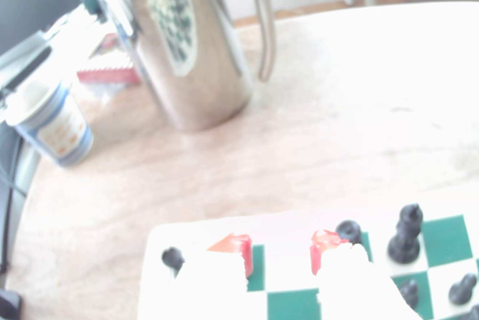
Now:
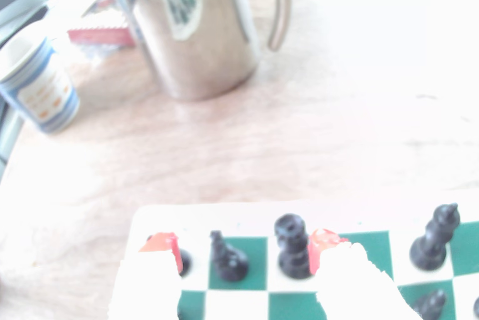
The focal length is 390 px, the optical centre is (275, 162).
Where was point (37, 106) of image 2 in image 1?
[55, 143]
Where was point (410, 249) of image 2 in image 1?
[387, 246]
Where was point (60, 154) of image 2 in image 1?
[79, 185]
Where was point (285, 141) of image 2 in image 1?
[277, 161]
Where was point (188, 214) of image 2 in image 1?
[196, 229]
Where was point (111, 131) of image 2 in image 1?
[124, 162]
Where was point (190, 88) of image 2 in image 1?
[193, 120]
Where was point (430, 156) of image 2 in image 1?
[404, 164]
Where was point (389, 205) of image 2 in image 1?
[368, 209]
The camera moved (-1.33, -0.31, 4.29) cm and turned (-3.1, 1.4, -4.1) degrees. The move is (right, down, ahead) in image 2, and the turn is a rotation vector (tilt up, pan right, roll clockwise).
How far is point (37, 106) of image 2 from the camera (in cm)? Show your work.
Same point in image 1: (55, 143)
Lens distortion: too large to triangulate
Estimated depth: about 28.7 cm
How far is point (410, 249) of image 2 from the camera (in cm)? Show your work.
Same point in image 1: (387, 246)
Lens distortion: too large to triangulate
Estimated depth: about 21.6 cm
